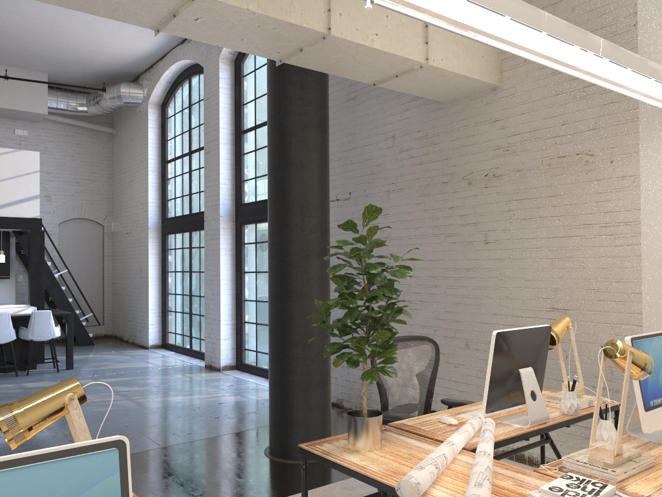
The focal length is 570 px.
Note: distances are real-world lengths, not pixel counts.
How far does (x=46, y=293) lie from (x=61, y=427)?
718 centimetres

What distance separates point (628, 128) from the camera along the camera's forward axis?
3.84 metres

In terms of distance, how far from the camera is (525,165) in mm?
4465

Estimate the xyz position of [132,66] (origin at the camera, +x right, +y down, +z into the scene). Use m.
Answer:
(-3.82, -3.66, 11.02)

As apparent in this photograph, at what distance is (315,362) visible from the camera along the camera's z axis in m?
4.64

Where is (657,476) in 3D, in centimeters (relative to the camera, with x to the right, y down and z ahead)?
(123, 83, 217)

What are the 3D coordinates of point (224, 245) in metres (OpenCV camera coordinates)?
(-1.62, -0.18, 8.65)

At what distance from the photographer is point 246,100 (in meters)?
8.64

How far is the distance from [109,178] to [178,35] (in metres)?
10.1

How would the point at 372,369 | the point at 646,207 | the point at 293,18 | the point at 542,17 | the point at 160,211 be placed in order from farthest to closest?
the point at 160,211 → the point at 646,207 → the point at 293,18 → the point at 372,369 → the point at 542,17

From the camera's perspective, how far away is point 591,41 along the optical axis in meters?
2.41

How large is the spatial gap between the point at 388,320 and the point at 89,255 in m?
11.5

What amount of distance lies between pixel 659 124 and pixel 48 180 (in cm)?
1166

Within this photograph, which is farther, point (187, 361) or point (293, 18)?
point (187, 361)

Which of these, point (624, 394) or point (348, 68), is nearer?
point (624, 394)

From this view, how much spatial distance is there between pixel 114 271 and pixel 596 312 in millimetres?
10968

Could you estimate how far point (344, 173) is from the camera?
6248mm

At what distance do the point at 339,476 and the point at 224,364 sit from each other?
468cm

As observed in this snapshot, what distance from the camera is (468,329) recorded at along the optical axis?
4902mm

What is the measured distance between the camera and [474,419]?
9.04ft

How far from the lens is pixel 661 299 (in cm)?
368

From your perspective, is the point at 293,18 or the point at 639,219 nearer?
the point at 293,18

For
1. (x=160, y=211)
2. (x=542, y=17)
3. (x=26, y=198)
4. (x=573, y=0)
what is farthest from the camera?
(x=160, y=211)
